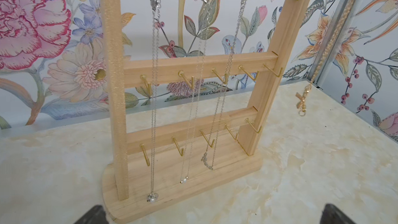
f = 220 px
Q1. If the end effector travels 5 cm straight along where it's pointed, does it stop short of the pale wooden jewelry display stand at [115, 73]? (yes/no)
A1. yes

Q2. Is the pale wooden jewelry display stand at [115, 73] sitting left or right of the fingertips?
A2. left

Q3. how about the pale wooden jewelry display stand at [115, 73], up or down from the gripper axis in the gripper cam?
A3. up

